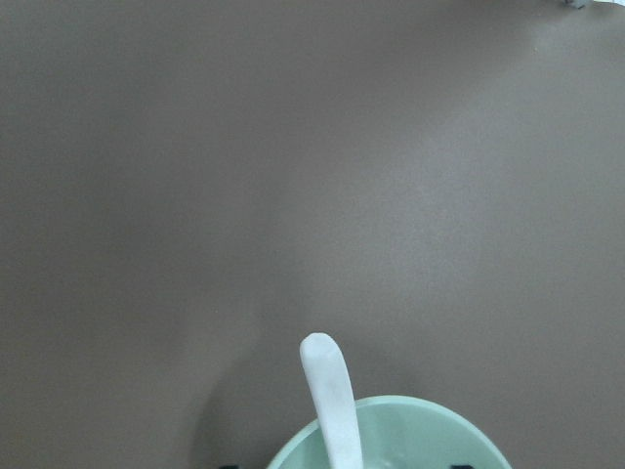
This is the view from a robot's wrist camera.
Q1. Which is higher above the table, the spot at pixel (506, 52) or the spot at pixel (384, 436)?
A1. the spot at pixel (384, 436)

